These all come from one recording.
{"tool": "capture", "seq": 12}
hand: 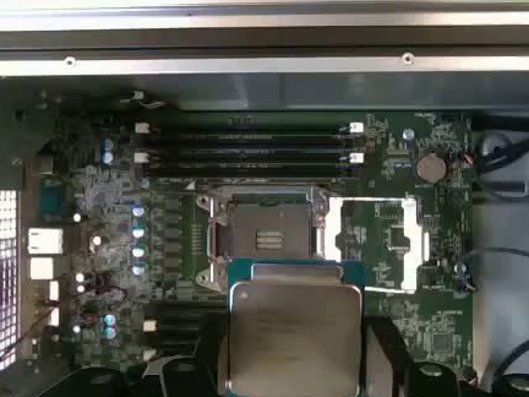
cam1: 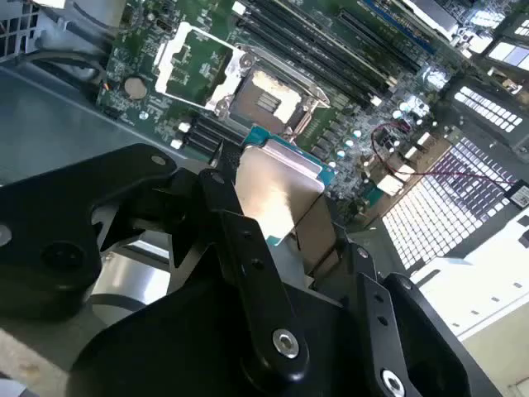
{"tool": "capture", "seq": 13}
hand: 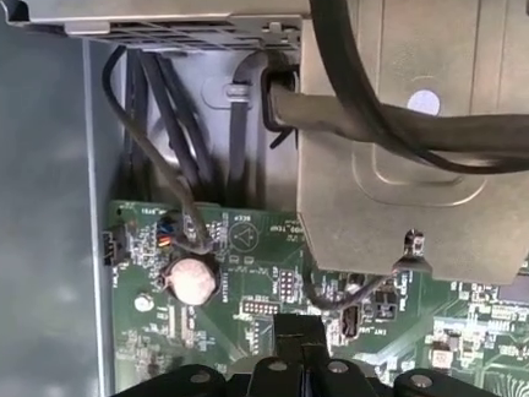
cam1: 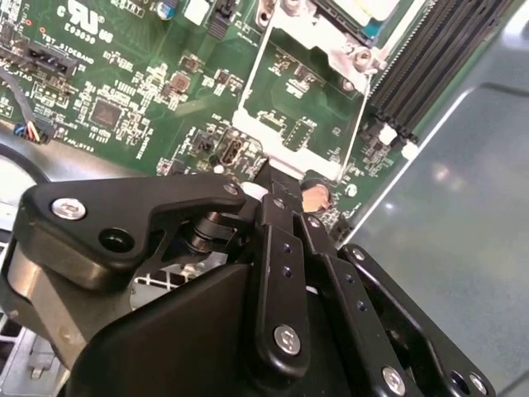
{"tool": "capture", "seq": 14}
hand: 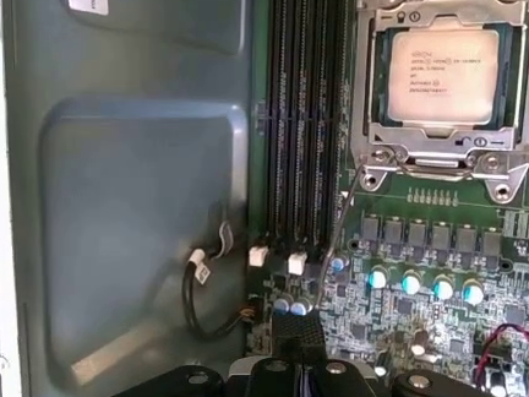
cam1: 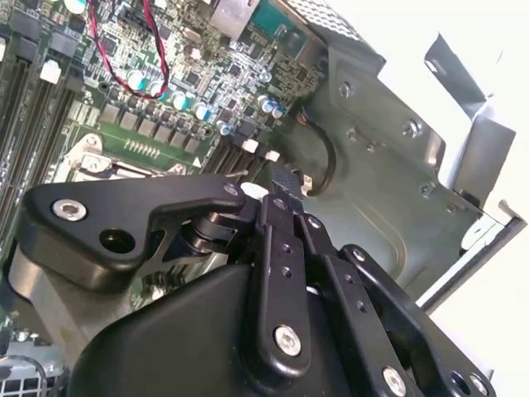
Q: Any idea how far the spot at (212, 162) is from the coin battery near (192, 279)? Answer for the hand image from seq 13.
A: Around 5.0 centimeters.
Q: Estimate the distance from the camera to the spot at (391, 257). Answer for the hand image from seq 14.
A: That's 22.8 centimeters.
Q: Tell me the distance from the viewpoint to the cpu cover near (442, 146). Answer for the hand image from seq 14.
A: Roughly 20.6 centimeters from the viewpoint.
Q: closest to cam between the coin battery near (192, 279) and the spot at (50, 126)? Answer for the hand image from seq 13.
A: Should be the spot at (50, 126).
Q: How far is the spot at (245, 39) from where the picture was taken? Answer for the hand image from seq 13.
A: It's about 14.6 centimeters away.
